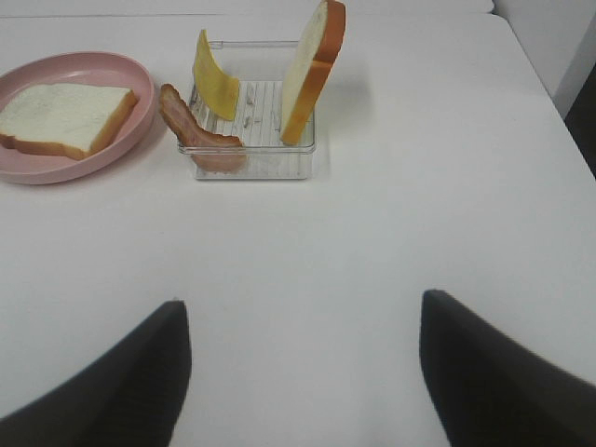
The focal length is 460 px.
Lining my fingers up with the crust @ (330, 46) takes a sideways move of 3.3 centimeters to the right.
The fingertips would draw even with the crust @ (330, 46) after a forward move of 31.7 centimeters.
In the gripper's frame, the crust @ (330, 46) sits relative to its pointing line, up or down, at 5.8 centimeters up.
